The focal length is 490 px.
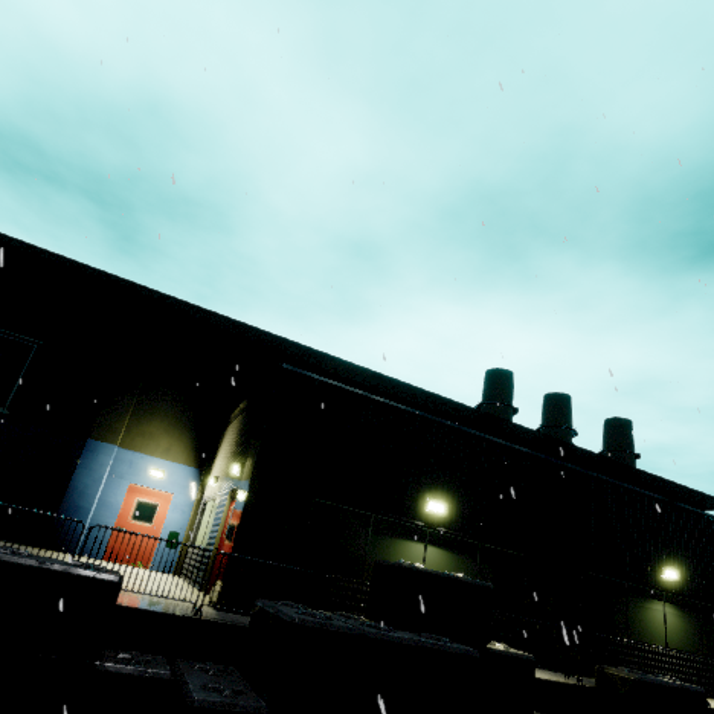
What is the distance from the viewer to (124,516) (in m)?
15.7

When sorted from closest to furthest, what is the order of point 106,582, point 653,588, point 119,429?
point 106,582 < point 653,588 < point 119,429

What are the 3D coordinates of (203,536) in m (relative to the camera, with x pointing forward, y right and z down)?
(14.44, -4.69, 5.57)

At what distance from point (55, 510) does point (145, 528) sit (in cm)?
283

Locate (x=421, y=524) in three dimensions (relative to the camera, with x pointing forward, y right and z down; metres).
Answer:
(11.36, 1.49, 4.01)

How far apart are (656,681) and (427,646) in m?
6.06

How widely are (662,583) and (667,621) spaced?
102 cm

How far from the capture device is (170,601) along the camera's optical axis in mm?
8485

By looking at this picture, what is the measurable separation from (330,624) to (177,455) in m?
12.3

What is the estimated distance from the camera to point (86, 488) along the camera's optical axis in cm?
1521

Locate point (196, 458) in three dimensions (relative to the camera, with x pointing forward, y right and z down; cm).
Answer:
(1717, -582, 380)

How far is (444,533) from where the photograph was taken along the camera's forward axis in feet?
38.1

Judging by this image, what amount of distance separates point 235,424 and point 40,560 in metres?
9.46

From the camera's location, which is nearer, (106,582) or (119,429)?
(106,582)

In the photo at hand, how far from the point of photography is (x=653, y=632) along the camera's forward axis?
1351 cm

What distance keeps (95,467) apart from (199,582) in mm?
6012

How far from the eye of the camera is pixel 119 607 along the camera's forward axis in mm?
6890

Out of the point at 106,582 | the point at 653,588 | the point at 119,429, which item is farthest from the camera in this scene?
the point at 119,429

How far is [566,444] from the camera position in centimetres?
2422

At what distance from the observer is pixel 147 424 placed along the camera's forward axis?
16824 millimetres

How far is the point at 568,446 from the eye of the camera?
24241 millimetres
